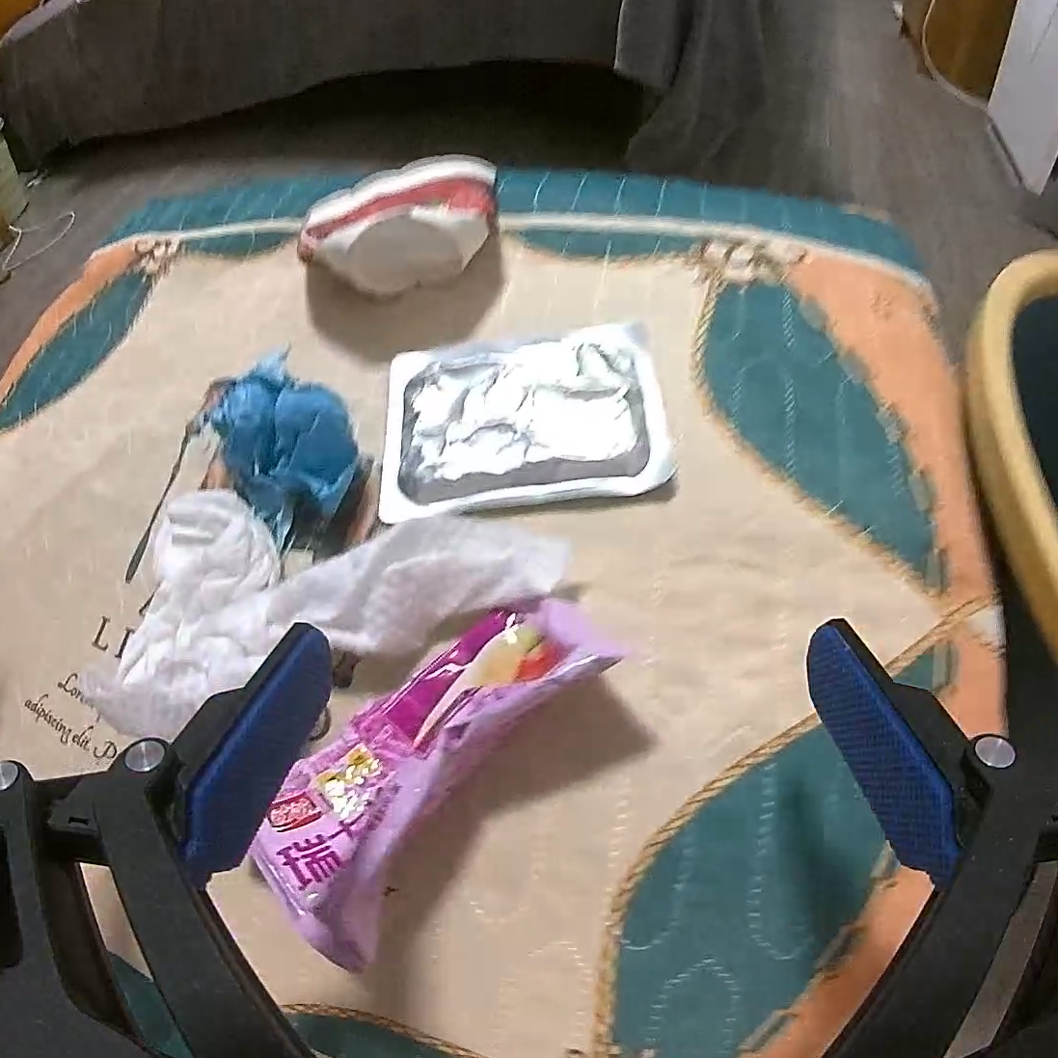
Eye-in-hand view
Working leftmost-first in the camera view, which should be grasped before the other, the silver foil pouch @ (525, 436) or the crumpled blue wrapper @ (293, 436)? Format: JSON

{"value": "the crumpled blue wrapper"}

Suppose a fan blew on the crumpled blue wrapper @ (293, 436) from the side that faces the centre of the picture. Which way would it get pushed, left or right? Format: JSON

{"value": "left"}

